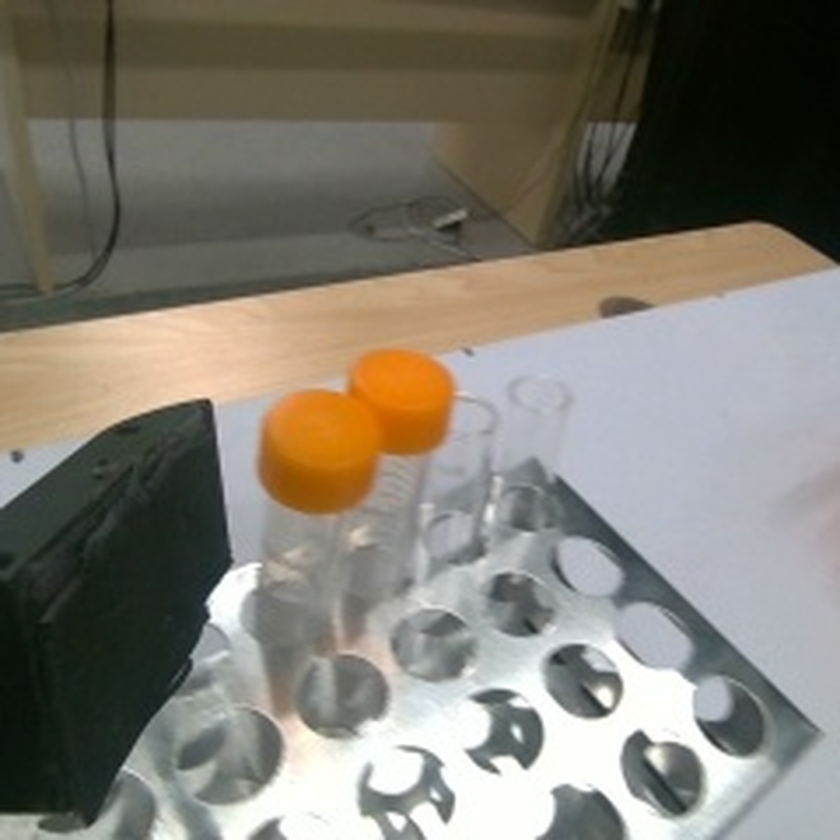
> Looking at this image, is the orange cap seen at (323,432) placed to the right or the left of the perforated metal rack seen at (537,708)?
left
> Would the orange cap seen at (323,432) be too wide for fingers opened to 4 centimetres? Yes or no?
no
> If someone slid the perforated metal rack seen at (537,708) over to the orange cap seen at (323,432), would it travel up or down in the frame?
up
